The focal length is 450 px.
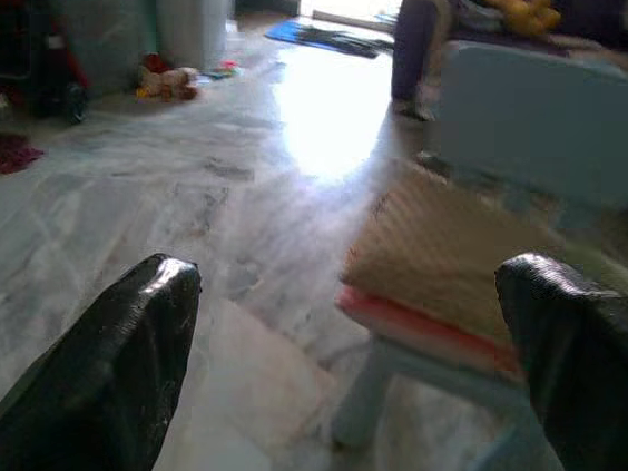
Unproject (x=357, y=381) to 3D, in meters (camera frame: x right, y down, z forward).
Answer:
(0.075, 0.246, 0.761)

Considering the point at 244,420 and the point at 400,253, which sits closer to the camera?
the point at 400,253

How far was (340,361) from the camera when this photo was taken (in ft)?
3.177

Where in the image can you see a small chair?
[540, 136]

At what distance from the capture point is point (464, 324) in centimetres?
58.9

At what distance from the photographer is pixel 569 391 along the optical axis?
7.6 cm

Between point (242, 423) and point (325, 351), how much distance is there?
0.766 feet

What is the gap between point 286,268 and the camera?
1168mm

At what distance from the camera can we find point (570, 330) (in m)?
0.075

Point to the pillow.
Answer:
[455,253]

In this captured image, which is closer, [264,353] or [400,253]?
[400,253]

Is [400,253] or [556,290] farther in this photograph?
[400,253]

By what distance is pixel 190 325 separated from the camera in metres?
0.097

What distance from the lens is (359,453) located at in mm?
831

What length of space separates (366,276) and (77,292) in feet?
2.455

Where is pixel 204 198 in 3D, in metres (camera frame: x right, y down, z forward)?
(-0.326, -0.109, 1.363)

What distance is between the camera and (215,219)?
4.232 ft

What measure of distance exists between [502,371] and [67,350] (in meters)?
0.640

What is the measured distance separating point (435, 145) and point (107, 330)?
741 millimetres
